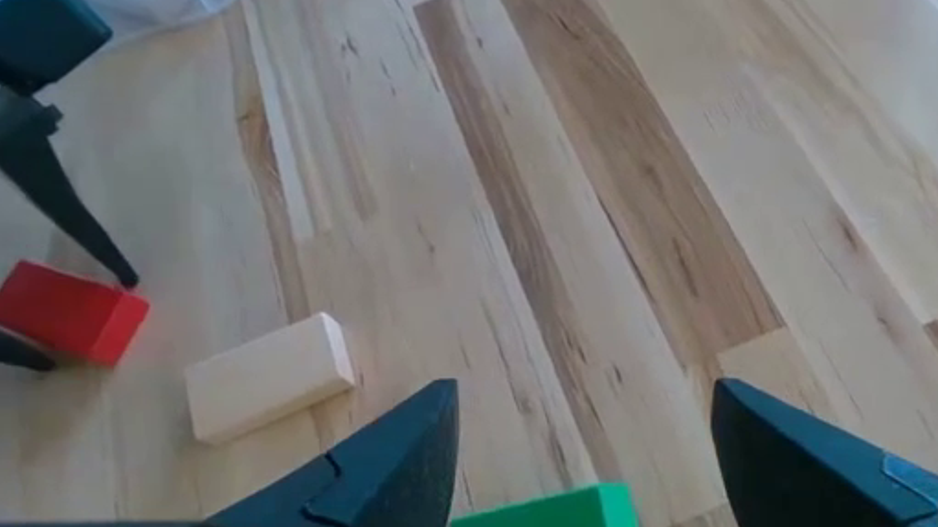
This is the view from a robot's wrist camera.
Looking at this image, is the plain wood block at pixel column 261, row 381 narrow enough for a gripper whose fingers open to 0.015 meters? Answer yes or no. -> No.
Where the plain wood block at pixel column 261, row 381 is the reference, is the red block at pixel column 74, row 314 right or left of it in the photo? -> Left.
